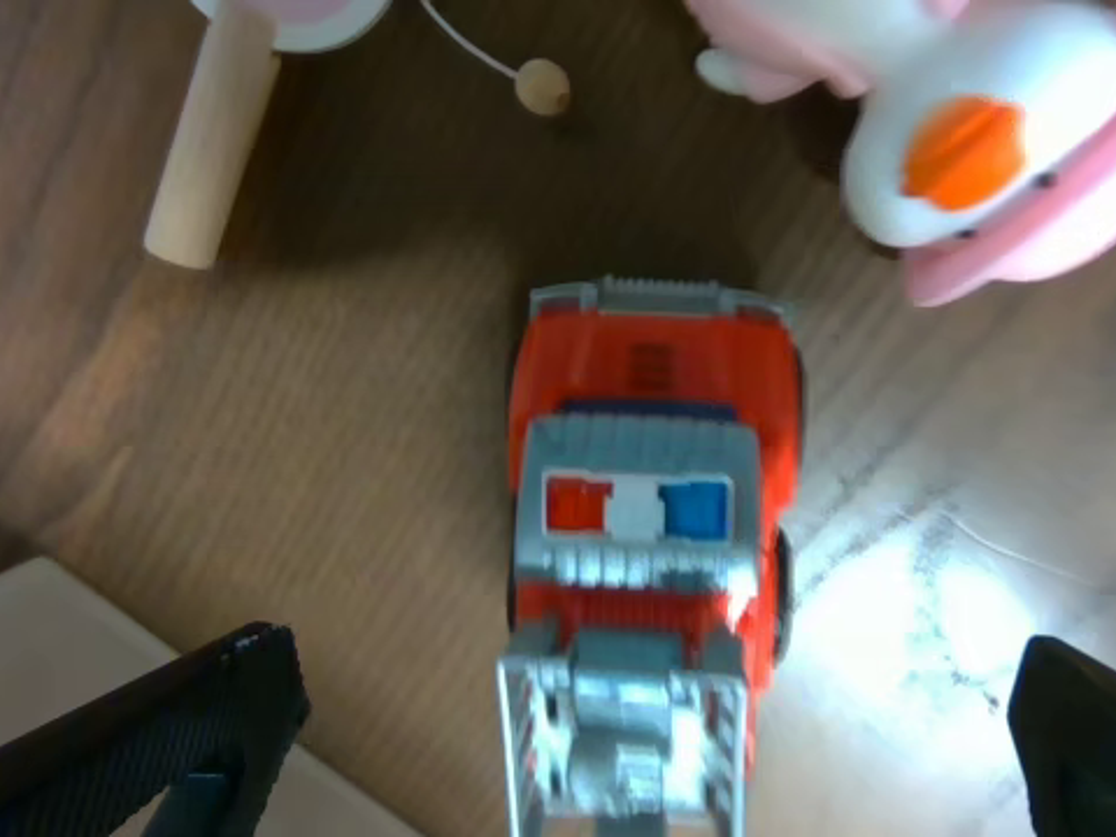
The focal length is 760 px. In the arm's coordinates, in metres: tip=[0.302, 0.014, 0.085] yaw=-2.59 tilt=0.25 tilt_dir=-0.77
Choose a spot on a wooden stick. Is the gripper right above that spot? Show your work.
Wooden stick: pixel (238, 66)
Spot straight below the gripper: (655, 615)
Error right in the picture ~ -0.094 m
Error up in the picture ~ 0.097 m
Picture right, in the arm's axes = (cos(yaw), sin(yaw)) = (cos(-2.59), sin(-2.59)) = (-0.852, -0.524)
Picture up, in the arm's axes = (-sin(yaw), cos(yaw)) = (0.524, -0.852)
Move = error right * picture right + error up * picture up = -0.094 * (-0.852, -0.524) + 0.097 * (0.524, -0.852) = (0.131, -0.033) m
New position = tip + move = (0.302, 0.014) + (0.131, -0.033) = (0.433, -0.019) m
Distance to move = sqrt(0.131**2 + (-0.033)**2) = 0.135 m
Lined up (within 0.02 m)? 0.135 >= 0.02, so no
